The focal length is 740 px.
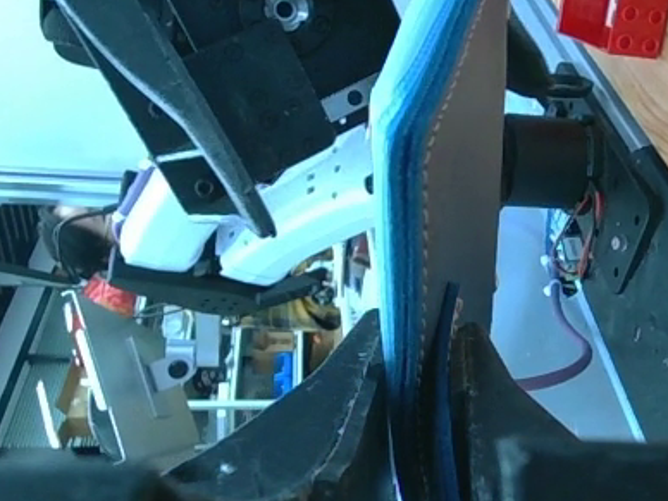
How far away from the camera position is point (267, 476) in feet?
0.239

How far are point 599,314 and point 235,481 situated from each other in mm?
436

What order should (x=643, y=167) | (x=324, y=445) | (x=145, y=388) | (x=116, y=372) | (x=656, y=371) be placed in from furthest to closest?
(x=145, y=388)
(x=116, y=372)
(x=643, y=167)
(x=656, y=371)
(x=324, y=445)

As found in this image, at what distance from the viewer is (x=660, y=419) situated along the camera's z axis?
384mm

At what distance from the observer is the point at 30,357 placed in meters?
4.942

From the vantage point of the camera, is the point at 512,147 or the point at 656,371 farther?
the point at 512,147

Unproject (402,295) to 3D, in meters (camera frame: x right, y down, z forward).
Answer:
(0.010, 0.006, 0.104)

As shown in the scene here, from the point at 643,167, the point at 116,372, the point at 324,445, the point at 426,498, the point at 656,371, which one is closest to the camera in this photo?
the point at 324,445

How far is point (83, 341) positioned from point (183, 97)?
1.995ft

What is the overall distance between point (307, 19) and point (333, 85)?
0.025 m

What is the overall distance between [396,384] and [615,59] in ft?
1.403

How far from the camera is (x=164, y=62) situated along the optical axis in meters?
0.224

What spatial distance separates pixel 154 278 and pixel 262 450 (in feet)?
1.757

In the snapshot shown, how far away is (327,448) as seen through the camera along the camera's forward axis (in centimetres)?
8.2

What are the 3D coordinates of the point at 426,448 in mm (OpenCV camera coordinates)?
(15, 31, 114)

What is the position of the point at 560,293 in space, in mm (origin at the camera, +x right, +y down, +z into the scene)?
(171, 33, 539)

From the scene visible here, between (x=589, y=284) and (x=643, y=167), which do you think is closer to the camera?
(x=643, y=167)

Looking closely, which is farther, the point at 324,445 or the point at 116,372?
the point at 116,372

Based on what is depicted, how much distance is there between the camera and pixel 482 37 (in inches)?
4.59

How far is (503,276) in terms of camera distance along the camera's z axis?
0.696 m

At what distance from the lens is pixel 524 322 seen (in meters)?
0.635

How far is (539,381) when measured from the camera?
1.899 ft

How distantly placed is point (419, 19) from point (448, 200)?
0.028 m
